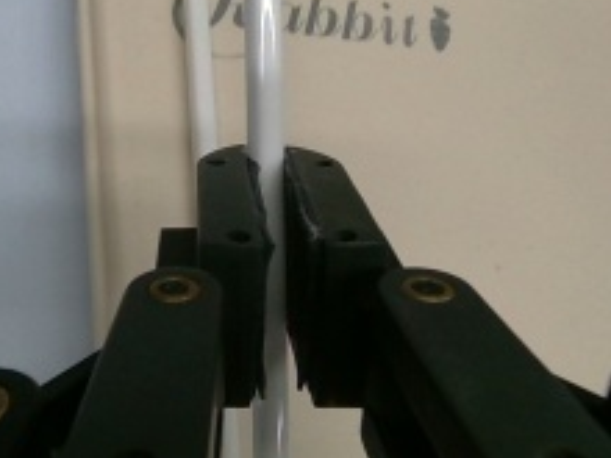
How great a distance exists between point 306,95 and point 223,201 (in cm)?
9.6

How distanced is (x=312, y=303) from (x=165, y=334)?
0.025m

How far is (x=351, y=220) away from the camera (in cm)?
8.7

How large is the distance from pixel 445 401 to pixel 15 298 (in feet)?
0.334

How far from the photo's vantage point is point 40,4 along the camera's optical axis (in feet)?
0.503

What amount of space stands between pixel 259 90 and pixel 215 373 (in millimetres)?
65

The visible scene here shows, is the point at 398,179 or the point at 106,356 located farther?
the point at 398,179

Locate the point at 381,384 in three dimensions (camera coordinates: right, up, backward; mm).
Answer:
(9, -20, -79)

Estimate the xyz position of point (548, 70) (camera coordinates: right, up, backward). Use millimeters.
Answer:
(89, 59, -234)

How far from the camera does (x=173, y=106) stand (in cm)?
15.7

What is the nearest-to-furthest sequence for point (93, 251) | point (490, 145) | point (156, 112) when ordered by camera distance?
point (93, 251) < point (156, 112) < point (490, 145)

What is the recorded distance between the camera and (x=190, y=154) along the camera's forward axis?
0.510 ft

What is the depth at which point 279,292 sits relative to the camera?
101 millimetres

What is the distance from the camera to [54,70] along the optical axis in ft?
0.487

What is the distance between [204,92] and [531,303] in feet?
0.378

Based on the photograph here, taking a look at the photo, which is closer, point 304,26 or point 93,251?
point 93,251

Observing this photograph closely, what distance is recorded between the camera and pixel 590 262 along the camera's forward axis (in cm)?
20.8

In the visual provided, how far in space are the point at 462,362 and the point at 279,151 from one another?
59 mm

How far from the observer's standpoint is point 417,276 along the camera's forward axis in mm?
79

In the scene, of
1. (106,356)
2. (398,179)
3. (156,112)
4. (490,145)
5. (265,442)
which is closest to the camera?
(106,356)

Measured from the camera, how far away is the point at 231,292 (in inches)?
3.13

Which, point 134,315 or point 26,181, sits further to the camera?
point 26,181

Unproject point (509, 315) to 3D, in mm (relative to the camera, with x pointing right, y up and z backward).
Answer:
(58, -25, -186)
